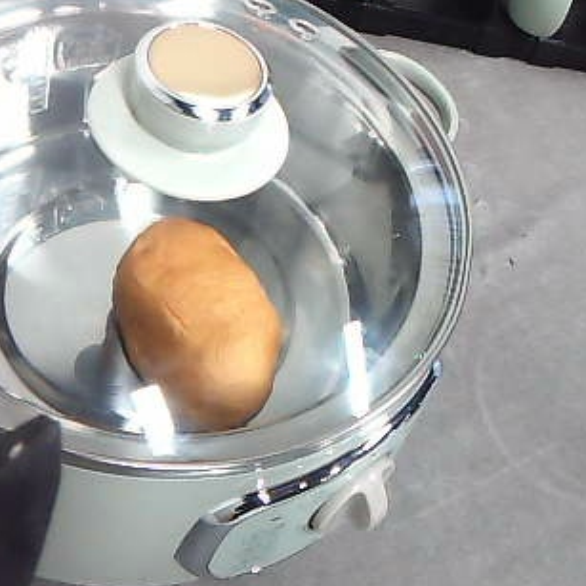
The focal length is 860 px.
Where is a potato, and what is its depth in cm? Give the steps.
Location: (201, 329)
Endpoints: (134, 243), (261, 406)
Size in the image = sqrt((261 - 134)**2 + (406 - 243)**2) = 207 px
Actual size ~ 8.3 cm
Distance from the camera = focal length * actual size / size in the image = 860 * 8.3 / 207 = 34.5 cm
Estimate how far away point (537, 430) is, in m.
0.49
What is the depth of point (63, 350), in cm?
38.0
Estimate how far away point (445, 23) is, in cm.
65.5
